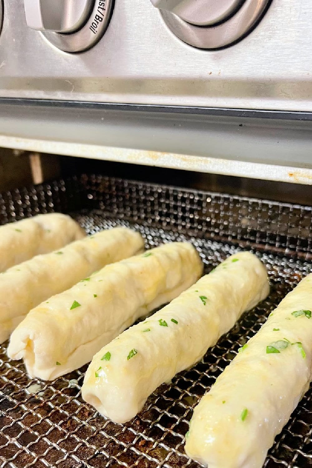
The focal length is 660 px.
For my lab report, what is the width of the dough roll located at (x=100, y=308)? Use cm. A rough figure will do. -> I'd put it at 3 cm.
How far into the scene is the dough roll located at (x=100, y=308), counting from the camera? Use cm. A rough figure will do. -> Somewhere near 34 cm.
